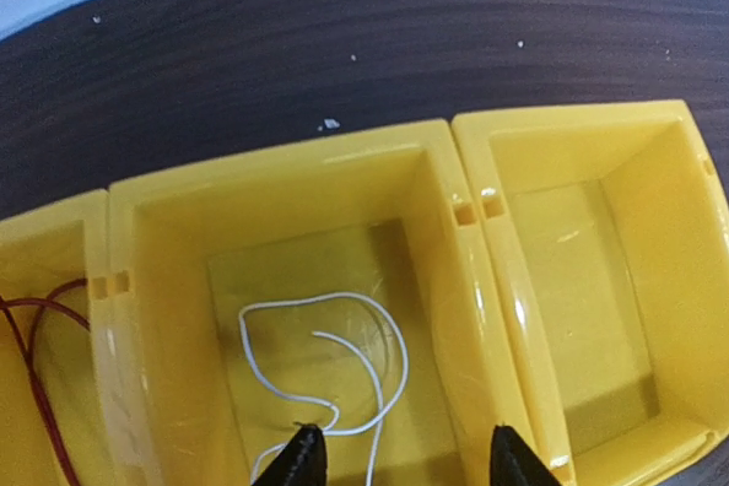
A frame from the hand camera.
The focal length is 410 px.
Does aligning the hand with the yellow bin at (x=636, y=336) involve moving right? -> yes
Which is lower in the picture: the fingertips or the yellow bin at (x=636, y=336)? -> the fingertips
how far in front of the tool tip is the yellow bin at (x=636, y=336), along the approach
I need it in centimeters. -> 9.8
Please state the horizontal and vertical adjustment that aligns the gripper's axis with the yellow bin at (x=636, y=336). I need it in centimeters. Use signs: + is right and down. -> [12.9, 5.0]
